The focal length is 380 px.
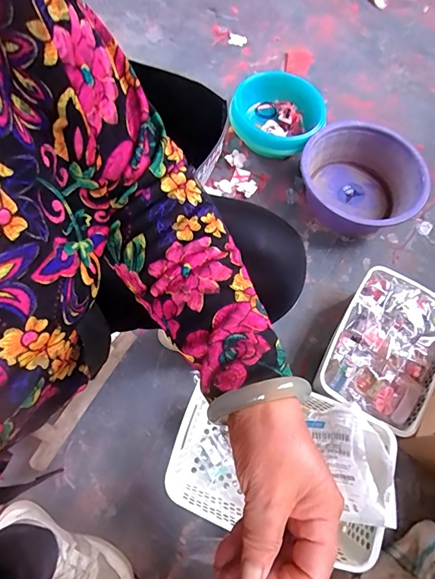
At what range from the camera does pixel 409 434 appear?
0.662 meters

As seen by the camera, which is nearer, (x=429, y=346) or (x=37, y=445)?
(x=37, y=445)

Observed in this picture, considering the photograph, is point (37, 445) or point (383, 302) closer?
point (37, 445)

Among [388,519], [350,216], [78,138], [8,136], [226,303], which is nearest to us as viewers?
[8,136]

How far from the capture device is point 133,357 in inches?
30.63

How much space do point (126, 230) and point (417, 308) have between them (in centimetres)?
64.4

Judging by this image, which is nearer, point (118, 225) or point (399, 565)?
point (118, 225)

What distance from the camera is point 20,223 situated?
0.701 ft

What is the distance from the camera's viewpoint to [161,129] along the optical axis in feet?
1.003

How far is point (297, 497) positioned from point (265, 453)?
0.099 ft

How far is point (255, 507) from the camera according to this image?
22.2 cm

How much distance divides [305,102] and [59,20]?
926 mm

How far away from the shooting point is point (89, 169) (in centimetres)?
24.5

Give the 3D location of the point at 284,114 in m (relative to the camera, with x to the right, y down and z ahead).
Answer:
(0.182, -0.475, 1.039)

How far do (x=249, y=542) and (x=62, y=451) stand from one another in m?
0.584

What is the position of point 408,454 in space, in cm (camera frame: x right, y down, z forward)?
(35.9, 31.1, 71.8)

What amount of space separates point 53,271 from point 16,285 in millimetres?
25

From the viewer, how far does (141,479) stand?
69.6 centimetres

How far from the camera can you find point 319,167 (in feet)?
3.288

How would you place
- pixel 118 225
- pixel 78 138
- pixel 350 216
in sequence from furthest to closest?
pixel 350 216, pixel 118 225, pixel 78 138

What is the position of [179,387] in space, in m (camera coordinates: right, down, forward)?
(-0.075, 0.195, 0.760)

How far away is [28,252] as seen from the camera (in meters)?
0.224

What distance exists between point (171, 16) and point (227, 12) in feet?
0.662
